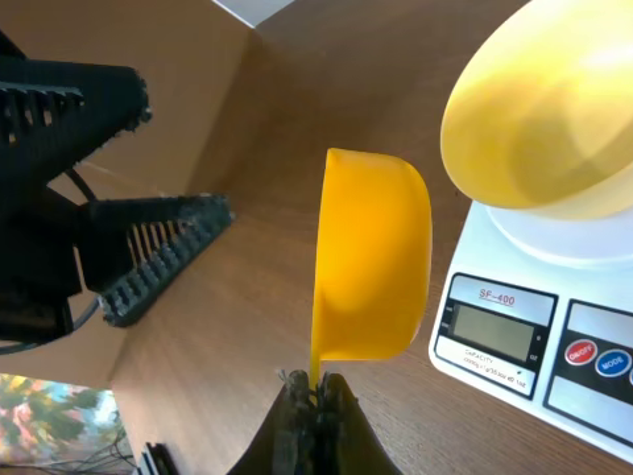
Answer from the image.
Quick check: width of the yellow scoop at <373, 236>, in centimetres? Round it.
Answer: 3 centimetres
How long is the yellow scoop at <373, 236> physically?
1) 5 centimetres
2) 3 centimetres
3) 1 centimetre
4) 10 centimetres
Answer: 1
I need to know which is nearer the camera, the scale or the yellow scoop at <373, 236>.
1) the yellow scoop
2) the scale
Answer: 1
